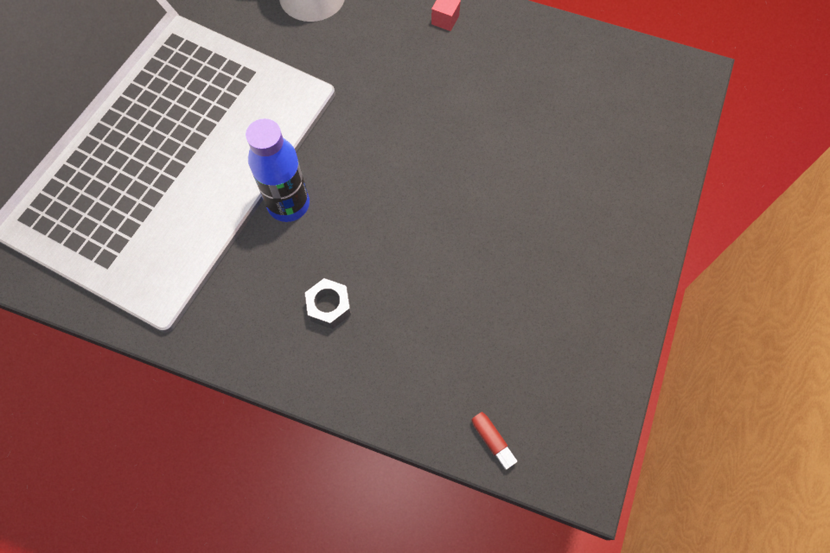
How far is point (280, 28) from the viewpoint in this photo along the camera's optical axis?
80.0 centimetres

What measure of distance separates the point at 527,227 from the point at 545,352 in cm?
13.1

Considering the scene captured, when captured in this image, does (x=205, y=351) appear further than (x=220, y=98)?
No

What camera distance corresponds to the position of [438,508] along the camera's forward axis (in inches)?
46.68

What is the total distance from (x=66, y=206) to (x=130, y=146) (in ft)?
0.291

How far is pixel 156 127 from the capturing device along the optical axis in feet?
2.414

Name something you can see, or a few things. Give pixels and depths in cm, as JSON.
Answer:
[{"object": "block", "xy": [445, 13], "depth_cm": 77.8}, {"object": "plug", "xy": [493, 440], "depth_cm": 61.5}]

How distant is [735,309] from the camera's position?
1.010 meters

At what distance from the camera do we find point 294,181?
2.135 ft

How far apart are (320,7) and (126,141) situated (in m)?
0.258

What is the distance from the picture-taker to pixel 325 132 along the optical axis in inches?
29.48

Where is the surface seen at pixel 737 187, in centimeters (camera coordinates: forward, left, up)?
(141.4, -65.0, 18.0)

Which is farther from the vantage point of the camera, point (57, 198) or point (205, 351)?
point (57, 198)

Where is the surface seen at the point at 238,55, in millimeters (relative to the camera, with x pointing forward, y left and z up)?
(771, 194, 243)

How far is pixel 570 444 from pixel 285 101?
45.3cm

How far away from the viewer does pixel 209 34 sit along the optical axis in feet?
2.565

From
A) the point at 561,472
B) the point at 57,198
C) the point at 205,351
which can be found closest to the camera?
the point at 561,472

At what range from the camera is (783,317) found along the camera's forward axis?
2.723 feet
